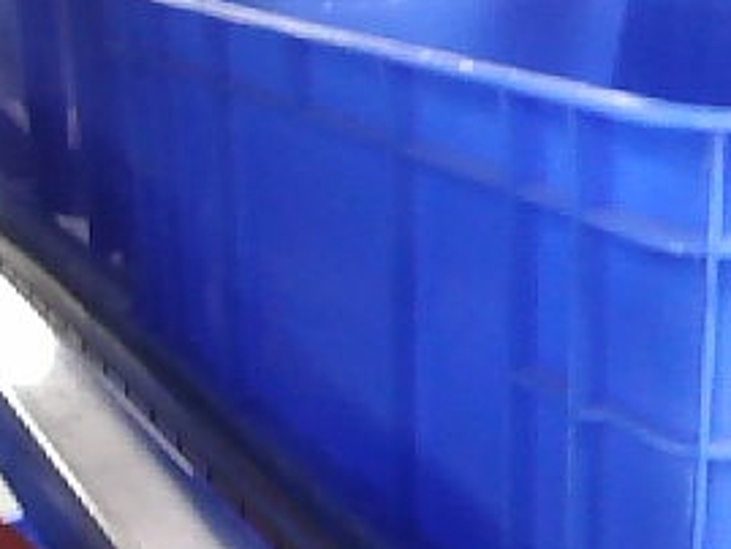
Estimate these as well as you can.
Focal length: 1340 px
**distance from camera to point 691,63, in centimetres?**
71.5 cm

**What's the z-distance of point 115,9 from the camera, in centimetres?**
57.8 cm

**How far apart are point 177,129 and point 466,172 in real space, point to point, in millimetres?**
200 mm

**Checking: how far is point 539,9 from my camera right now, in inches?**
29.6 in

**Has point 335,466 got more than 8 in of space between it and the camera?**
yes

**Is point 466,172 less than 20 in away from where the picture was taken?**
yes

